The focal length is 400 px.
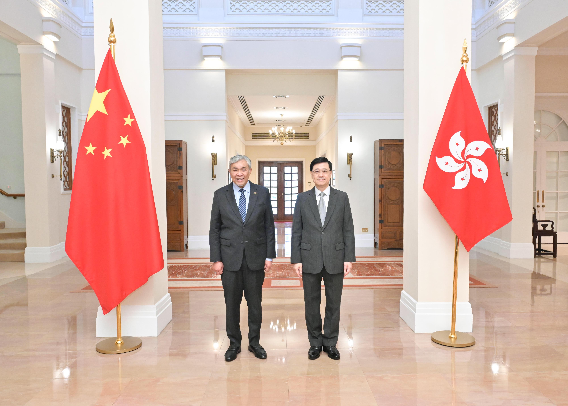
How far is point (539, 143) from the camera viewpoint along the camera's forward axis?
9461mm

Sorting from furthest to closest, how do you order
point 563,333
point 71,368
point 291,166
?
point 291,166
point 563,333
point 71,368

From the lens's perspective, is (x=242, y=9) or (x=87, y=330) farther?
(x=242, y=9)

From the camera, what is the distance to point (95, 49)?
3.96 metres

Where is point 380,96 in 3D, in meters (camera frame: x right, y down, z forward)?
(2.32, -2.58, 9.79)

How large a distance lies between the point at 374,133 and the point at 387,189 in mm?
1421

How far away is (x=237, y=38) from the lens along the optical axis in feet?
31.1

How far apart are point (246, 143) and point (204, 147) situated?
788cm

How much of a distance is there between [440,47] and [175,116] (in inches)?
276

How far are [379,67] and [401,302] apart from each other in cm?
680

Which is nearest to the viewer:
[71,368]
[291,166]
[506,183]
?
[71,368]

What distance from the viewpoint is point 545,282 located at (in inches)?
237

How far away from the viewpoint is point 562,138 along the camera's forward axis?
31.3 feet

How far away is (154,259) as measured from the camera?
3785mm

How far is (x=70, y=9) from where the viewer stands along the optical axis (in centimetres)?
868

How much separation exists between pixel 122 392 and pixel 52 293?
11.0 ft

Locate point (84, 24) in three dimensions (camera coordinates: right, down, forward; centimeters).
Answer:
(-458, -410, 930)

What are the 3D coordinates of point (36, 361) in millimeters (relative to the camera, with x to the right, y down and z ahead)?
(-2117, 1354, 3463)

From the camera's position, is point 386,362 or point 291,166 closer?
point 386,362

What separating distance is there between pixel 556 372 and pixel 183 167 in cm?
792

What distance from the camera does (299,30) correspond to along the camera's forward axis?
9523 millimetres

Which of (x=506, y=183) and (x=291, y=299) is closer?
(x=291, y=299)

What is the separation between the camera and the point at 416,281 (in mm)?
4137
